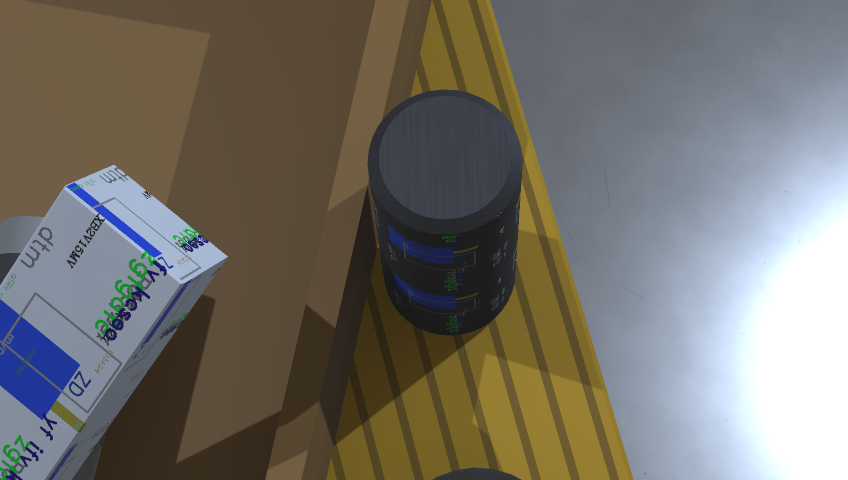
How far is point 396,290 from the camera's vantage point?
2.456 feet

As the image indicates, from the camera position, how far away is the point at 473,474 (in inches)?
27.89

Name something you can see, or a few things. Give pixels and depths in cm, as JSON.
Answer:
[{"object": "can", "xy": [447, 209], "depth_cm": 65.5}]

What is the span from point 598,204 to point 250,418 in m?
0.825

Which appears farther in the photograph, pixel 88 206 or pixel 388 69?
pixel 388 69

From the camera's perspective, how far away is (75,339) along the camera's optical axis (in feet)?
2.078

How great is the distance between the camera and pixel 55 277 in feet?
2.068

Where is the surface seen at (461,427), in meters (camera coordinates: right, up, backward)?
(0.015, -0.074, -0.768)

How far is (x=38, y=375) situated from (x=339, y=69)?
229 millimetres

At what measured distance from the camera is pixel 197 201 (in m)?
0.798

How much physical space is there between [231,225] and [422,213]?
16.0 centimetres

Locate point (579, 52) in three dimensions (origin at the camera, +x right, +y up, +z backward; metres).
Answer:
(0.128, 0.155, -1.602)

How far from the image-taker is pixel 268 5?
2.706 ft

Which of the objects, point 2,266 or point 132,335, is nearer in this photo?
point 132,335

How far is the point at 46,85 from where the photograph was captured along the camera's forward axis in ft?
2.676

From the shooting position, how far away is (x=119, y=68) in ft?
2.682

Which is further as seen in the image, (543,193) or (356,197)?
(543,193)

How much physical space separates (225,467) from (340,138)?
0.474 ft
